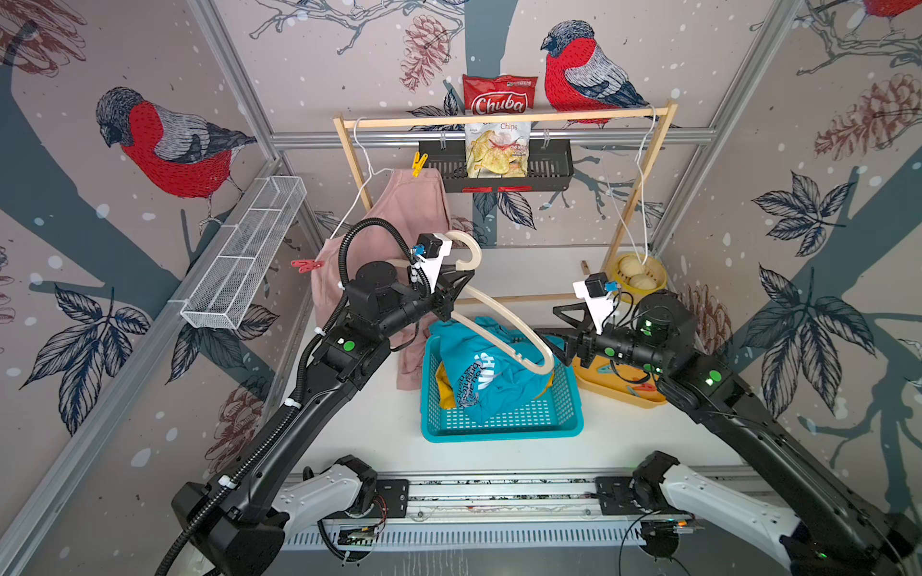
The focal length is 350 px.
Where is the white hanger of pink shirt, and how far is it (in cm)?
(373, 171), 68.3 cm
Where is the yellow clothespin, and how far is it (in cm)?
(418, 162), 78.3 cm
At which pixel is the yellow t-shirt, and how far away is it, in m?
(445, 383), 0.854 m
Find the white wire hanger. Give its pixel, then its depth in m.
(654, 113), 0.623 m
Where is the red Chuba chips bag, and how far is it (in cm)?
(493, 150), 87.1 cm
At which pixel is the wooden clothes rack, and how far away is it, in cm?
(343, 124), 61.2 cm
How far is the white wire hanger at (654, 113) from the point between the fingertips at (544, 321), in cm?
42.2
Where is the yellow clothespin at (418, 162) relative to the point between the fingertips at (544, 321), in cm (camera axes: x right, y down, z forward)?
-25.1, -34.0, 14.4
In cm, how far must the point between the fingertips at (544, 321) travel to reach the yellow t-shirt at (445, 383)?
34.1
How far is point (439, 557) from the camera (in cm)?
68.7
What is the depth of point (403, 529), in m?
0.720
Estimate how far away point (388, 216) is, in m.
0.760
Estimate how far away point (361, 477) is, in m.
0.642
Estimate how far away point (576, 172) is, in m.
1.081
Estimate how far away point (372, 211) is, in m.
0.726
